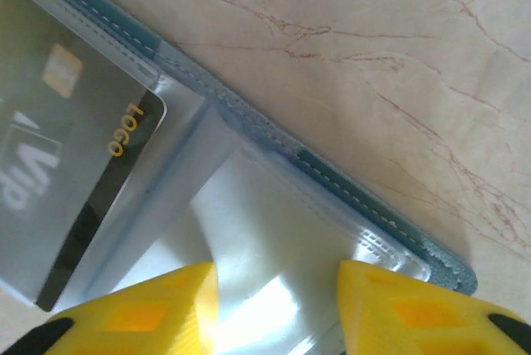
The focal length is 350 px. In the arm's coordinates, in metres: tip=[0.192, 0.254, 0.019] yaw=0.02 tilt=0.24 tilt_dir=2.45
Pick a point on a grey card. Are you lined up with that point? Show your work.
Grey card: at (65, 150)
Going straight down, the gripper lands at: (276, 279)
Offset right in the picture ~ -0.055 m
Offset up in the picture ~ 0.034 m
Picture right, in the arm's axes = (cos(yaw), sin(yaw)) = (cos(0.02), sin(0.02)) = (1.000, 0.020)
Picture up, in the arm's axes = (-sin(yaw), cos(yaw)) = (-0.020, 1.000)
Move = offset right * picture right + offset up * picture up = -0.055 * (1.000, 0.020) + 0.034 * (-0.020, 1.000) = (-0.056, 0.033) m
Goal = tip + move = (0.192, 0.254) + (-0.056, 0.033) = (0.136, 0.287) m
Distance to move = sqrt((-0.056)**2 + 0.033**2) = 0.065 m
Lined up (within 0.02 m)? 0.065 >= 0.02, so no
